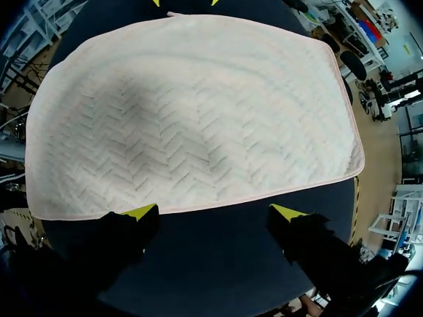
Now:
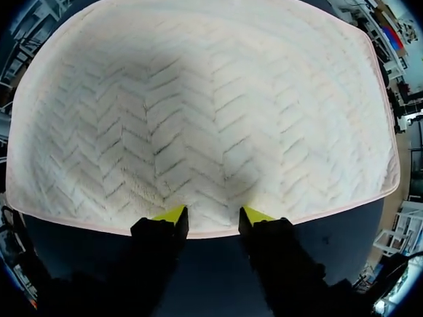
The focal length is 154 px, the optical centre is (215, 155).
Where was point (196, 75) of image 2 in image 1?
[189, 108]
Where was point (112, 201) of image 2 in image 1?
[140, 192]
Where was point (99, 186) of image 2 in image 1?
[129, 183]
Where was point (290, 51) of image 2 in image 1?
[251, 79]
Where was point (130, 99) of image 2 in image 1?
[147, 125]
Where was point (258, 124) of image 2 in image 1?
[229, 135]
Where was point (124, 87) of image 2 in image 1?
[142, 117]
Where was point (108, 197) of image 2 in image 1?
[137, 190]
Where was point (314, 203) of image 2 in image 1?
[275, 183]
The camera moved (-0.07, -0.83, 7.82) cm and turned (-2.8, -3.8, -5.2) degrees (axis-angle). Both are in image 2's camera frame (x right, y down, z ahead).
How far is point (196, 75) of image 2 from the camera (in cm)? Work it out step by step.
Same point in image 1: (189, 108)
Lens distortion: too large to triangulate
Depth ~ 11.3 cm
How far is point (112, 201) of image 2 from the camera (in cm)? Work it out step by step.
Same point in image 1: (140, 192)
Lens distortion: too large to triangulate
Depth ~ 10.3 cm
